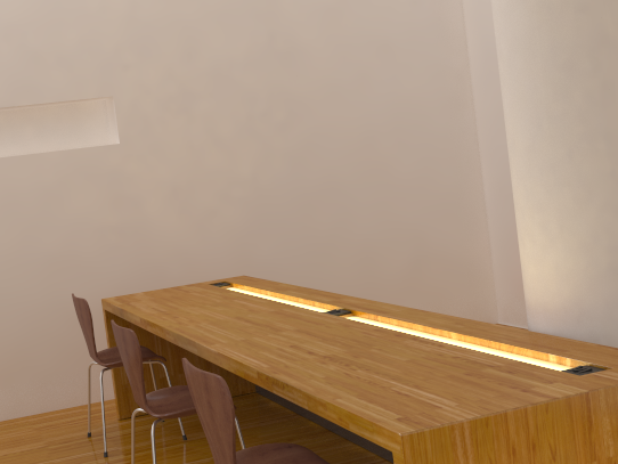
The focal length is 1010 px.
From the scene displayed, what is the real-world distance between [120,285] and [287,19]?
5.91ft

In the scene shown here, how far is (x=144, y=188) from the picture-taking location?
553 centimetres

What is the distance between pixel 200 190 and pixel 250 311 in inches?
72.1

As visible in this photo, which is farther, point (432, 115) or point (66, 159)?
point (432, 115)

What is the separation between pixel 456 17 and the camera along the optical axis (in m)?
6.25

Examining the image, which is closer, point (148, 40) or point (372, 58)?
point (148, 40)

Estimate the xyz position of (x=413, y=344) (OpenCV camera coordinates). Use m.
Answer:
(0.30, 0.32, 2.92)

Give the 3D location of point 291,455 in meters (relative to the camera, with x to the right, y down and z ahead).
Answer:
(-0.05, 0.61, 2.78)

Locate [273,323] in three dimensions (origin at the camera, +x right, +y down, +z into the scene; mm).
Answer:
(-129, 324, 3596)

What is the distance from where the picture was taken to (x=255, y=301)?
13.8ft

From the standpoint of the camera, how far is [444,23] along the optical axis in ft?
20.4

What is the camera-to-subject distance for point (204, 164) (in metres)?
5.65

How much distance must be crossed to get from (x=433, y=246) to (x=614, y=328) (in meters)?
3.44

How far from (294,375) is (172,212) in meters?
3.03

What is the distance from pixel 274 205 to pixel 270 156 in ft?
0.93

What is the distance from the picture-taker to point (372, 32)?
6.03 m

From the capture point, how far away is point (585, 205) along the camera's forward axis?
109 inches

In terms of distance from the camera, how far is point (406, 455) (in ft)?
6.70

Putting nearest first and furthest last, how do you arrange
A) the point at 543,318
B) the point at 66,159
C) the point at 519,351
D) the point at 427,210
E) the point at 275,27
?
the point at 519,351 < the point at 543,318 < the point at 66,159 < the point at 275,27 < the point at 427,210

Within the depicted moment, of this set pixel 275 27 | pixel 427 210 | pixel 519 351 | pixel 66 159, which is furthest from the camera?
pixel 427 210

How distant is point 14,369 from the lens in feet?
17.3

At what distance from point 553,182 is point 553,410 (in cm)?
83

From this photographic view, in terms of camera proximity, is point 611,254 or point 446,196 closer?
point 611,254
